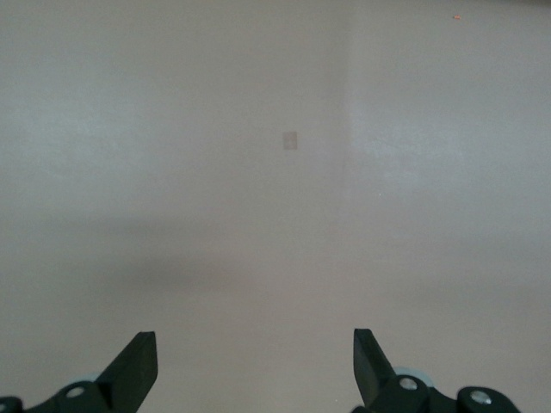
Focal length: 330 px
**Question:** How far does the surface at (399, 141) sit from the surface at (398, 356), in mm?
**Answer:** 384

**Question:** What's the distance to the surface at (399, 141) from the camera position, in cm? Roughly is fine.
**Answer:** 56

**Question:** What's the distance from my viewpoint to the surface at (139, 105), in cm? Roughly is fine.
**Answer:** 55

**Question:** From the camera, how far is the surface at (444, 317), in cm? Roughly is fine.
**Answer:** 59

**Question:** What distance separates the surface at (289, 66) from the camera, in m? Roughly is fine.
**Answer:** 0.54

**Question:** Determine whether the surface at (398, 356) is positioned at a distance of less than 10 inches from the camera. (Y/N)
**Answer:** N

